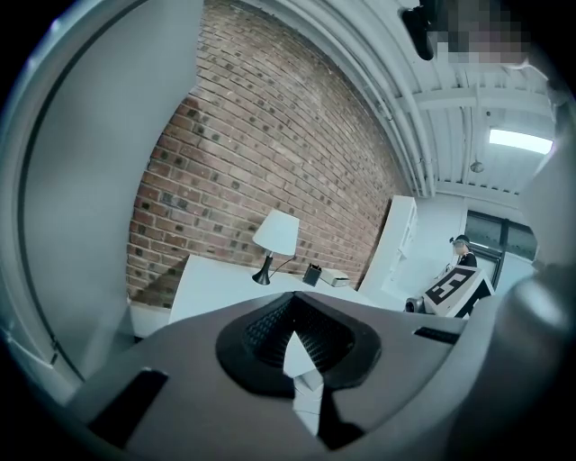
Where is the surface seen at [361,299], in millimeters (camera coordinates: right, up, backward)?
(541, -532, -897)

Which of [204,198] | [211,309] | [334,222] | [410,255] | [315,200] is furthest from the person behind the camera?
[410,255]

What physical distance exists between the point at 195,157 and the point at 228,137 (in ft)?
0.60

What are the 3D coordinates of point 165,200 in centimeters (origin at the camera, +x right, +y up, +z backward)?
(-56.4, 13.1, -48.3)

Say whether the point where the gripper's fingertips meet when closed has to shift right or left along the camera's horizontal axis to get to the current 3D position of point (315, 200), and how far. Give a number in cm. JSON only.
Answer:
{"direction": "right", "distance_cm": 17.0}

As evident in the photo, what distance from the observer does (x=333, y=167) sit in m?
0.94

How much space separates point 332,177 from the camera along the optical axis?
0.96 meters

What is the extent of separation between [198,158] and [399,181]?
243.5cm

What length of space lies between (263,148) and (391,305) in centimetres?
187.9

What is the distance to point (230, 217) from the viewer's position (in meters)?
0.67

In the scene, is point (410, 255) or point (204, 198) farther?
point (410, 255)

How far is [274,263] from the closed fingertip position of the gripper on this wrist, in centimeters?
79.1

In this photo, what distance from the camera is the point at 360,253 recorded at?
4.778ft

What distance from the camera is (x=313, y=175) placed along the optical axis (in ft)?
2.84

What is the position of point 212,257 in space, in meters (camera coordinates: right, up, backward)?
(-0.408, -0.148, -0.660)

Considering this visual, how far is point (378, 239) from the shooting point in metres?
1.65

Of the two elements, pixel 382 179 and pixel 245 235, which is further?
pixel 382 179

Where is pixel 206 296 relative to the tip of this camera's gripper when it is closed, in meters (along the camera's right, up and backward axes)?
(-0.289, -0.174, -0.281)

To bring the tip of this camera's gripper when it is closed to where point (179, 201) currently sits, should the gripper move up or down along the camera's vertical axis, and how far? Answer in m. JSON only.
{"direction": "up", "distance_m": 0.182}

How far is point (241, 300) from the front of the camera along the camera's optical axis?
46.2 cm

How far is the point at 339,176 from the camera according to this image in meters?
1.00

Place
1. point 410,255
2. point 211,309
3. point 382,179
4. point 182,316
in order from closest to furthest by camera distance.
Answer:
point 182,316, point 211,309, point 382,179, point 410,255

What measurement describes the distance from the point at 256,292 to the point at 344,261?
1.02 meters

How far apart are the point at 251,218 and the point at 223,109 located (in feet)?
1.92

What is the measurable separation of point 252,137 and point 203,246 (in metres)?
0.61

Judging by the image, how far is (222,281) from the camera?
52.2cm

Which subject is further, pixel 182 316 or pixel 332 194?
pixel 332 194
